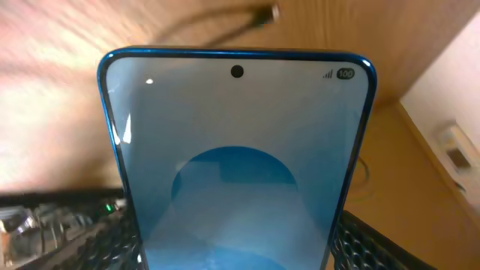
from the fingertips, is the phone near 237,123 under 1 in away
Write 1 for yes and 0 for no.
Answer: 0
